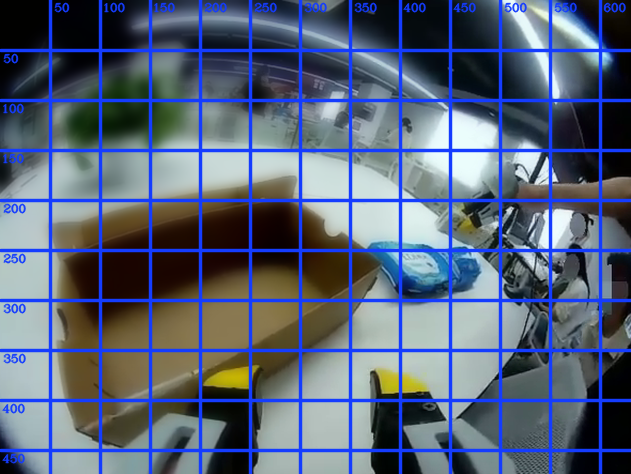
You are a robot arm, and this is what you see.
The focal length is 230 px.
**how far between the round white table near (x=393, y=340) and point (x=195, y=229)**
approximately 27.1 centimetres

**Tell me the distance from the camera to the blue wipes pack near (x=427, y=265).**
approximately 37.3 centimetres

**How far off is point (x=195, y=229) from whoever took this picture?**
approximately 21.7 centimetres

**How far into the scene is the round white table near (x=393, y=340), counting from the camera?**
approximately 25.4 centimetres

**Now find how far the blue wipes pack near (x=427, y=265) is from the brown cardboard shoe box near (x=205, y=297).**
approximately 36.0 centimetres

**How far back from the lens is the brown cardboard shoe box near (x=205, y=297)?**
approximately 23.0 centimetres

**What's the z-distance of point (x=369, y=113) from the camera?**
approximately 327.7 centimetres

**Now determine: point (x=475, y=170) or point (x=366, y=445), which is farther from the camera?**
point (x=475, y=170)

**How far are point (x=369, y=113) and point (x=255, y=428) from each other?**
approximately 396.7 centimetres

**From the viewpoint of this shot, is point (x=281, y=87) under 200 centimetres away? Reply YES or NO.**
NO

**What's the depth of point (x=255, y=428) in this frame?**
approximately 6.4 centimetres

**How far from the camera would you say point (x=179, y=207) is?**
approximately 32.6 centimetres

